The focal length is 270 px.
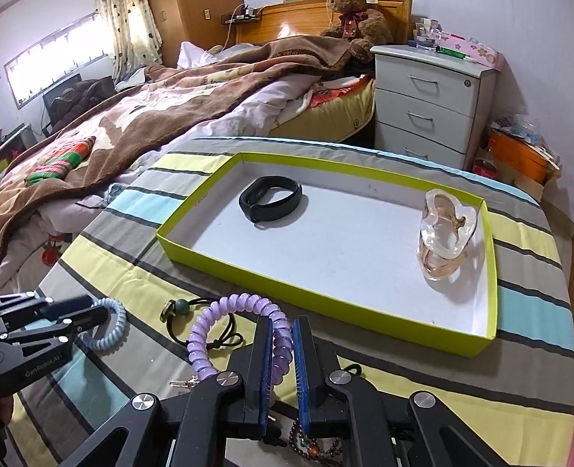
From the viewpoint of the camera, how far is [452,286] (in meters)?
0.188

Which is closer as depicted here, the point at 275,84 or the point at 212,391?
the point at 212,391

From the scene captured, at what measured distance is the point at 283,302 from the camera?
199 mm

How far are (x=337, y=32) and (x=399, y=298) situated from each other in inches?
48.24

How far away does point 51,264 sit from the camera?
48.1 cm

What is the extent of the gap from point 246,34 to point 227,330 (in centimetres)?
224.5

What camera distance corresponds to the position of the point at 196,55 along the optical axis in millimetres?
1592

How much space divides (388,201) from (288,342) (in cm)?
20.4

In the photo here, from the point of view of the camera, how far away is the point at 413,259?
8.36 inches

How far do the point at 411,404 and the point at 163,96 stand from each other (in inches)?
51.89

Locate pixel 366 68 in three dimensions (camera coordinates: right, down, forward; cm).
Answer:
(31.7, -66.6, 91.5)

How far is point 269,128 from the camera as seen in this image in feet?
2.405

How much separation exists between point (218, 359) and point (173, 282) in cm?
8.8

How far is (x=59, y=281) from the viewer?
0.243 m

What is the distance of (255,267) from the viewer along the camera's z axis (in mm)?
224

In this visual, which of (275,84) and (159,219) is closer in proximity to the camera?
(159,219)

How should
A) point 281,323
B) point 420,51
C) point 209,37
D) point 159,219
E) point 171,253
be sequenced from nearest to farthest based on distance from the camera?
point 281,323 → point 171,253 → point 159,219 → point 420,51 → point 209,37

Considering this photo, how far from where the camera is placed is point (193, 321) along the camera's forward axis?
0.643 feet

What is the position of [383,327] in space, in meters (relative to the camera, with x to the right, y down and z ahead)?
(0.064, 0.060, 0.164)

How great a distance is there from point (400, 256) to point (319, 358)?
157 millimetres

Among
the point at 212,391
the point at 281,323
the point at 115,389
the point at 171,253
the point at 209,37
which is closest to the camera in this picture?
the point at 212,391

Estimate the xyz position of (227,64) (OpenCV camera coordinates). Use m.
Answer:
(-0.287, -0.854, 1.156)

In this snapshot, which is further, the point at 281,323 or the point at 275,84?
the point at 275,84
